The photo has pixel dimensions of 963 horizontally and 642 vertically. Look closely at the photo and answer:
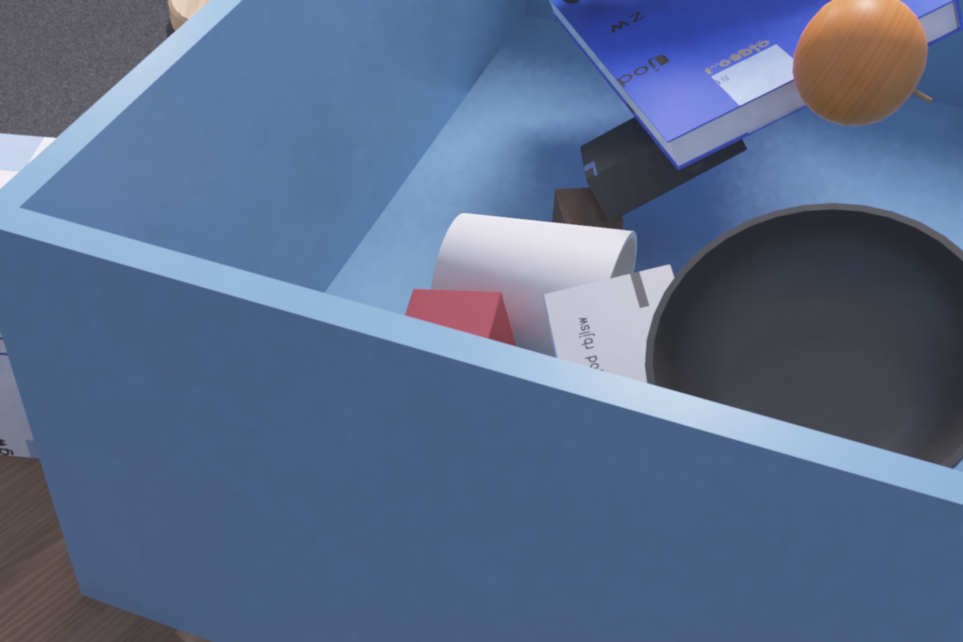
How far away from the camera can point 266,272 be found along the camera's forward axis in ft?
2.172

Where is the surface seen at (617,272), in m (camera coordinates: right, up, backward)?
(0.076, 0.027, -0.711)

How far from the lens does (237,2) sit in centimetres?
56.0

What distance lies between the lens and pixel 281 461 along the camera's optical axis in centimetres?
46.7

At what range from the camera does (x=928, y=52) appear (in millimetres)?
898

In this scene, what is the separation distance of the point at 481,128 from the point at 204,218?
1.095 feet

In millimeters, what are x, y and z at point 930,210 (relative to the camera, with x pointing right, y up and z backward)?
(290, 72, -824)

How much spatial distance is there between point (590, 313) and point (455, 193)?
0.259 m

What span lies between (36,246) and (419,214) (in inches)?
15.19

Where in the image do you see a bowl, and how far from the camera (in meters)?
[824,327], 0.503 meters

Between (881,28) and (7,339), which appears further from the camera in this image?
(881,28)

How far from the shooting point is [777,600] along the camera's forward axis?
16.40 inches

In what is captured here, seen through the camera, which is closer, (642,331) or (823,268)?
(823,268)

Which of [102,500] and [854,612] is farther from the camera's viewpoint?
[102,500]

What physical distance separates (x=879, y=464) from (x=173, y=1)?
504 mm

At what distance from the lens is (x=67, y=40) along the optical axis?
108.46 inches

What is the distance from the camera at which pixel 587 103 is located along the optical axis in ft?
2.968

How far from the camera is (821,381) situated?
0.491m
